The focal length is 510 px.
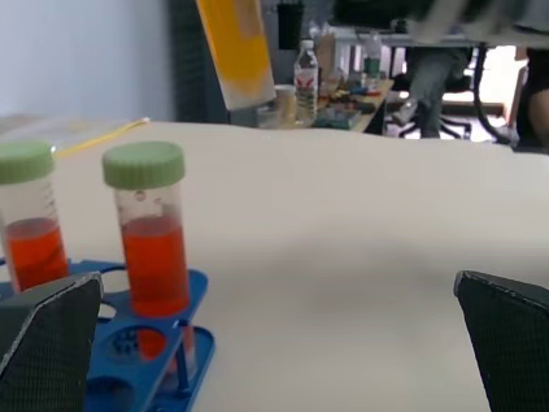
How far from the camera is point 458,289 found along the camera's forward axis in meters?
0.102

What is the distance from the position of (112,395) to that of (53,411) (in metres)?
0.130

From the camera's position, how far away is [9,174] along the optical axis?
218mm

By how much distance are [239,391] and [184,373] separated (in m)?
0.030

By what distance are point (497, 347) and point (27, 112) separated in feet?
3.047

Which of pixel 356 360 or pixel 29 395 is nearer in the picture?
pixel 29 395

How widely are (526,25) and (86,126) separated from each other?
674mm

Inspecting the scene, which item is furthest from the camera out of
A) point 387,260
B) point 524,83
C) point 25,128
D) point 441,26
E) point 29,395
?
point 524,83

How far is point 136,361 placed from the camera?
20.5 cm

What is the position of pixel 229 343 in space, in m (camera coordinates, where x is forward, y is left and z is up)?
(0.279, 0.025, -0.077)

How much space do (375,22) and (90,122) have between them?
64.9 centimetres

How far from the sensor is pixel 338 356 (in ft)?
0.883

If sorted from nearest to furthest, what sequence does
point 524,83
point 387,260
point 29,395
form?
point 29,395, point 387,260, point 524,83

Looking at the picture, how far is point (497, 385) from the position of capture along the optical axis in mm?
87

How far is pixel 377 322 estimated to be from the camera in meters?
0.298

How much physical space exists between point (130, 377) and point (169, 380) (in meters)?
0.048

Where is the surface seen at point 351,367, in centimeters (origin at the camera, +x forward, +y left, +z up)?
(26.2, -3.9, -8.3)

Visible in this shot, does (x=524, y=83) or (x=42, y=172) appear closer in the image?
(x=42, y=172)

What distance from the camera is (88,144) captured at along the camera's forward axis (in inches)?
27.05

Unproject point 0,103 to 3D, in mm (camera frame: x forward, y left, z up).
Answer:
(815, 448, 169)

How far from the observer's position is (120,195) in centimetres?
21.3

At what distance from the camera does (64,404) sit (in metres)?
0.075

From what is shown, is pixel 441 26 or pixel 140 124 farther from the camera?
pixel 140 124
